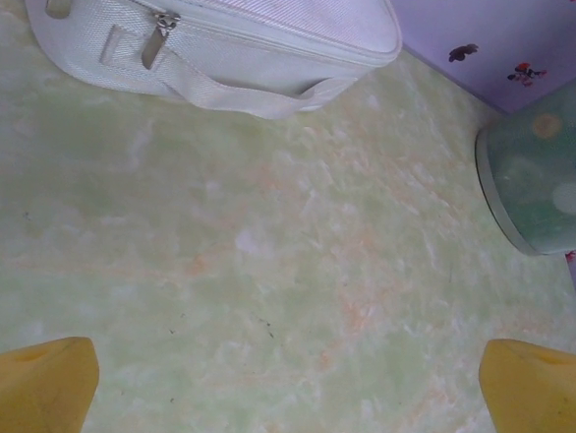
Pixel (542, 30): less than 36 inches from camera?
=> yes
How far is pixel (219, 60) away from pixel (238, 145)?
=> Approximately 3.0 inches.
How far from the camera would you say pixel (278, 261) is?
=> About 11.6 inches.
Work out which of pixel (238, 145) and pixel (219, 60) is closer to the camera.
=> pixel (219, 60)
